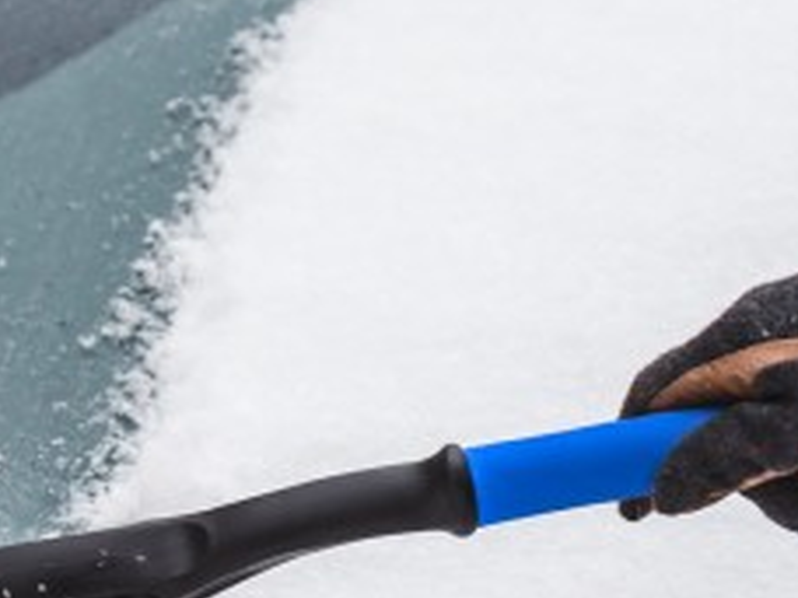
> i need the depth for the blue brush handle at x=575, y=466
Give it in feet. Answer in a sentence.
The blue brush handle at x=575, y=466 sits 4.0 feet from the camera.
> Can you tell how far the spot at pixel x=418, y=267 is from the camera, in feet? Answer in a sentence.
The spot at pixel x=418, y=267 appears at a camera distance of 4.6 feet.
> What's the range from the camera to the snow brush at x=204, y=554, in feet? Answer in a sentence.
The scene depth at the snow brush at x=204, y=554 is 4.1 feet.
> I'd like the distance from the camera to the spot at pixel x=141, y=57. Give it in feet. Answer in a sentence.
The spot at pixel x=141, y=57 lies at roughly 4.9 feet from the camera.
